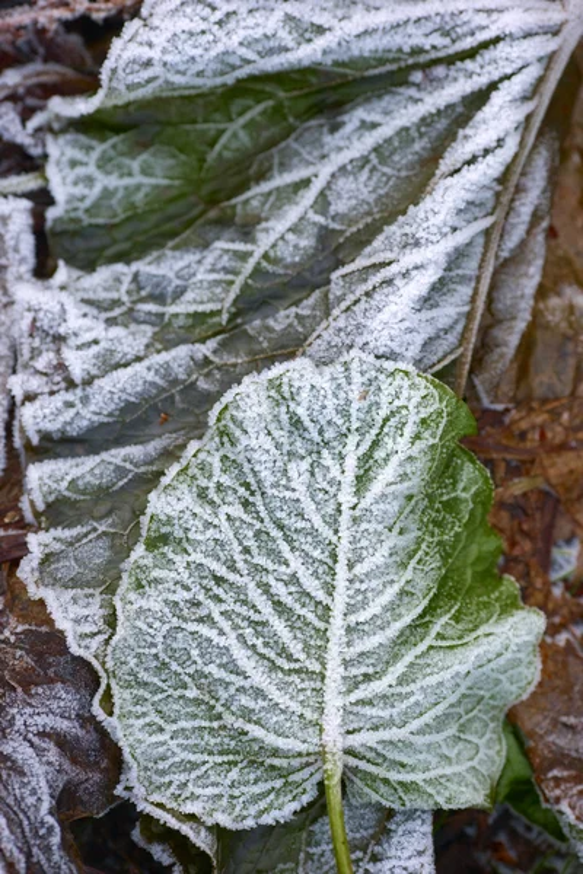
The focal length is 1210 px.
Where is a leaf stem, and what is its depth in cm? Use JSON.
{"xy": [337, 815], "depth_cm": 31.9}
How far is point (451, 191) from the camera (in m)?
0.354
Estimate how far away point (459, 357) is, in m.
0.367
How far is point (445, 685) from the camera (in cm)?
33.0
